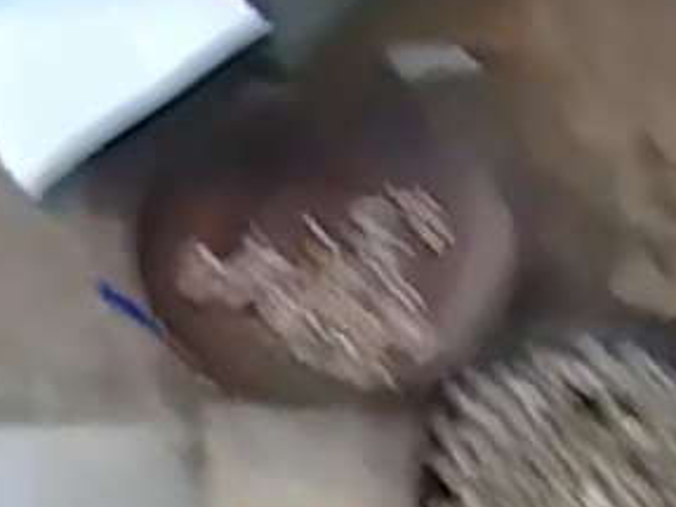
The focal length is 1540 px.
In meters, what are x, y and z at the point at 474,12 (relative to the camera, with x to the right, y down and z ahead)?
(0.049, -0.087, 0.554)

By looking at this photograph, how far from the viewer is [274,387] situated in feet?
1.480

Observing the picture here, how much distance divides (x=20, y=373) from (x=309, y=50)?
14.4 cm

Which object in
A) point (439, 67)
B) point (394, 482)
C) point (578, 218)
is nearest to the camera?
point (394, 482)

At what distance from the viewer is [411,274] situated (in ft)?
1.550

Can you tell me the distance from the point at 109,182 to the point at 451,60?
13.0 cm

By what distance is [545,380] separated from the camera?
44.9 centimetres

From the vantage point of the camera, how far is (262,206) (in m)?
0.481

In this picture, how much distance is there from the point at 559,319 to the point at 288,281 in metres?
0.082

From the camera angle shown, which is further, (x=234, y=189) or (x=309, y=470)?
(x=234, y=189)

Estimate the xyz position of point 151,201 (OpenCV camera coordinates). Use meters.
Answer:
(-0.058, -0.016, 0.478)

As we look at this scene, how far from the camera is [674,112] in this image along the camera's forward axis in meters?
0.532

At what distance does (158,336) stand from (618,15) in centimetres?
21.6

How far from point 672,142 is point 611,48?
0.050m

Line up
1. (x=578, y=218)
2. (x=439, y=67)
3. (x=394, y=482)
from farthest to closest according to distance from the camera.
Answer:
(x=439, y=67)
(x=578, y=218)
(x=394, y=482)

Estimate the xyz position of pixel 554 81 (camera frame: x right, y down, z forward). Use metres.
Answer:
(0.076, -0.060, 0.541)

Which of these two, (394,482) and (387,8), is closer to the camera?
(394,482)

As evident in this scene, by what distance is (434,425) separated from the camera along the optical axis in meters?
0.438

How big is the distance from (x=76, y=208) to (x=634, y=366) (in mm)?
178

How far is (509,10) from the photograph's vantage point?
559 millimetres

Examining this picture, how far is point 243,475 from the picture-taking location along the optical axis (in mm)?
435

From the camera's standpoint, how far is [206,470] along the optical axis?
435 millimetres
